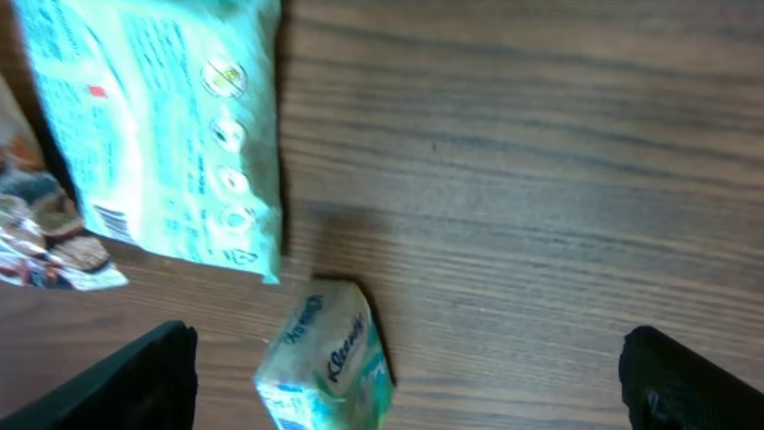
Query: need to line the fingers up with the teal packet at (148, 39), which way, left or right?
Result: left
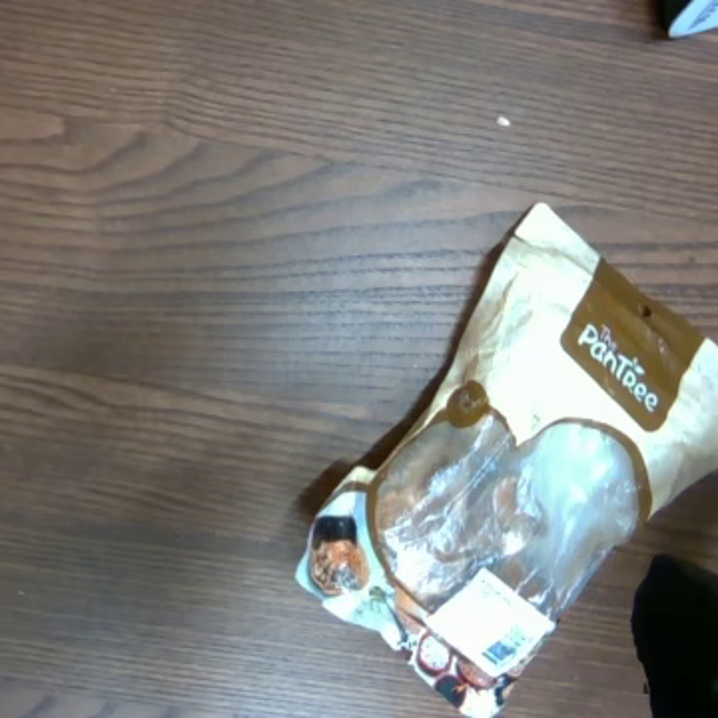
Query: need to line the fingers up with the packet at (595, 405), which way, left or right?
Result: right
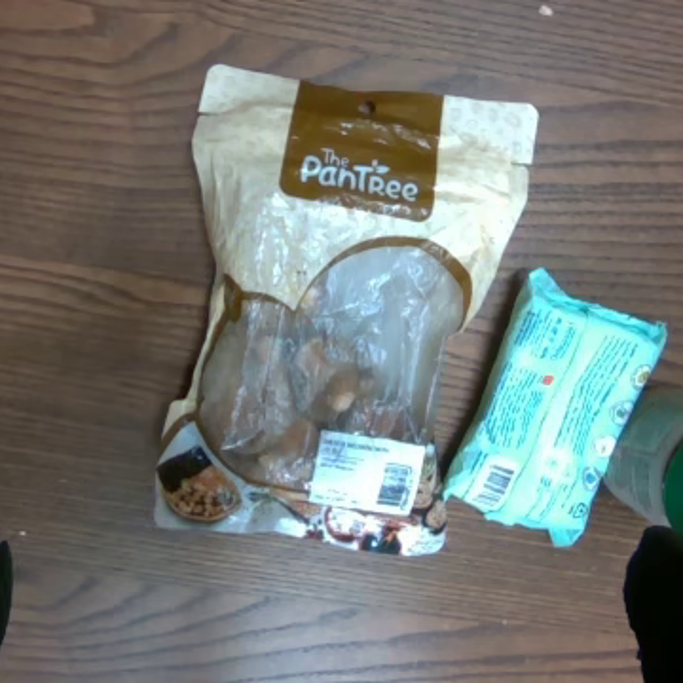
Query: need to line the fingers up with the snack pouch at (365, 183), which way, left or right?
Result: right
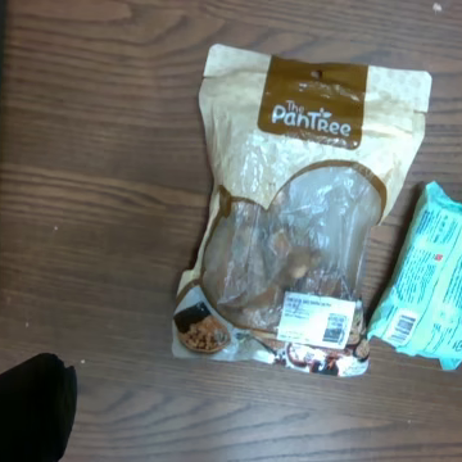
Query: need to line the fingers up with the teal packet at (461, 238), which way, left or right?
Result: right
